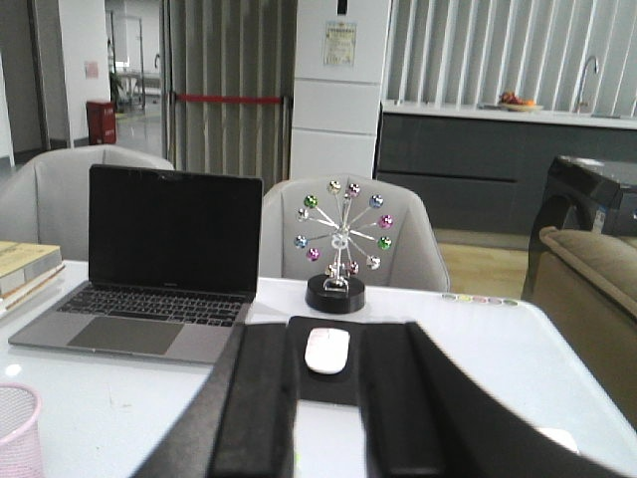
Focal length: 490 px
Is the distance from the camera to point (312, 50) smaller than the distance from the camera to point (443, 293)?
Answer:
no
Looking at this photo, is point (619, 306) or point (568, 295) farther from where the picture was taken?
Answer:
point (568, 295)
Tell me the distance between point (568, 295) and point (443, 293). A rough figure will do.
Answer:
0.8 m
How far does the camera sit from point (350, 68)? A rough figure will do.
Answer:
3.2 m
Tell me how far it is between point (619, 306) and point (246, 368). A rough figure will do.
Answer:
1.4 m
Point (331, 445) is it farther from camera than point (246, 368)?
Answer:
yes
From point (312, 50), how far is point (331, 445)? A rough figure will do.
Answer:
3.0 m
